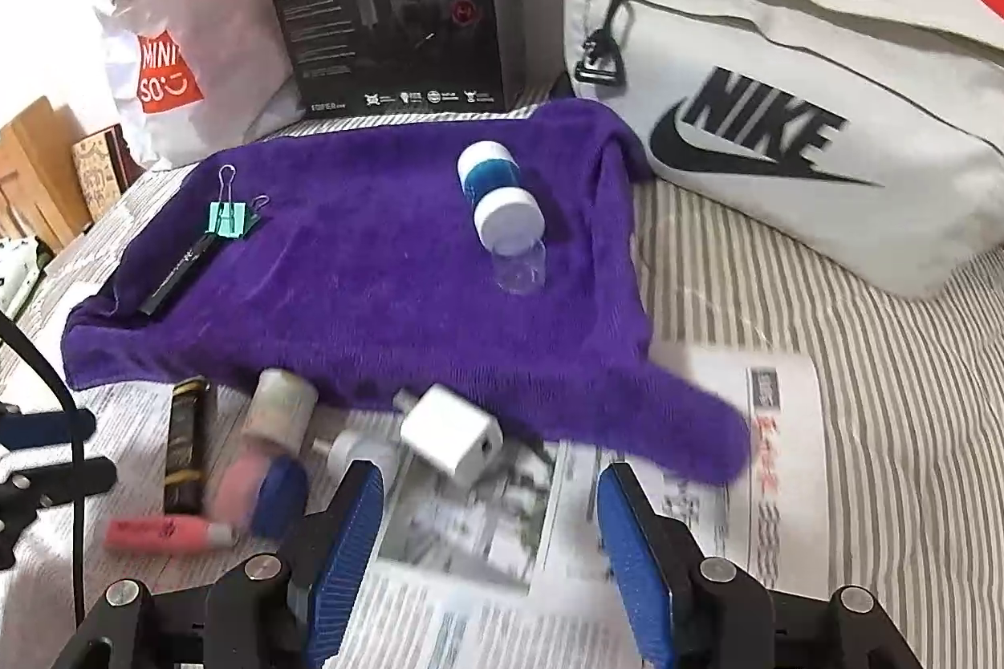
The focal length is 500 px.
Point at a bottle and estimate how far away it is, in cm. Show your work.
Pixel: (505, 212)
Edge pixels: (476, 229), (538, 204)
Apparent span = sqrt((538 - 476)**2 + (229 - 204)**2) = 67 px
True span ~ 3.5 cm
Distance = focal length * true span / apparent span = 500 * 3.5 / 67 = 26.1 cm
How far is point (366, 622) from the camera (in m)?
0.16
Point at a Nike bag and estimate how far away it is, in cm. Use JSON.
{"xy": [822, 81], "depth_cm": 19.0}
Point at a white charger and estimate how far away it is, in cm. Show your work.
Pixel: (456, 436)
Edge pixels: (422, 458), (466, 401)
Apparent span = sqrt((466 - 422)**2 + (458 - 401)**2) = 72 px
True span ~ 2.7 cm
Distance = focal length * true span / apparent span = 500 * 2.7 / 72 = 18.8 cm
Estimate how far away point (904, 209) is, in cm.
19.0
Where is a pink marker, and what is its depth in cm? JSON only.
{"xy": [166, 534], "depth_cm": 17.4}
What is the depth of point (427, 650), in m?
0.15
